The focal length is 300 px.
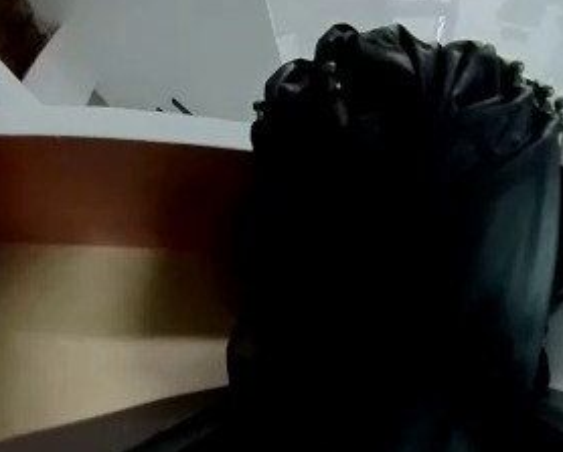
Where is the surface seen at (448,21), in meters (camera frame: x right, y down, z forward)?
(0.604, -0.850, 0.976)

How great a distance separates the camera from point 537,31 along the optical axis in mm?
909

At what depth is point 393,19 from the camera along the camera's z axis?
1010 mm

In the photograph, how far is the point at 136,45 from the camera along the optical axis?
1.800 feet

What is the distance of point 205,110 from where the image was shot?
71.4 centimetres

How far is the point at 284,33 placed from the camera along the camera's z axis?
1.029 metres

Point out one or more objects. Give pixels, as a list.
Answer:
- black folded umbrella (395, 296)
- open wooden drawer (61, 337)

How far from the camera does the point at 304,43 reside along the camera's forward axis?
993 millimetres

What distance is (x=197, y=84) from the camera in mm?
653

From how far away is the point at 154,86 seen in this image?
2.069ft
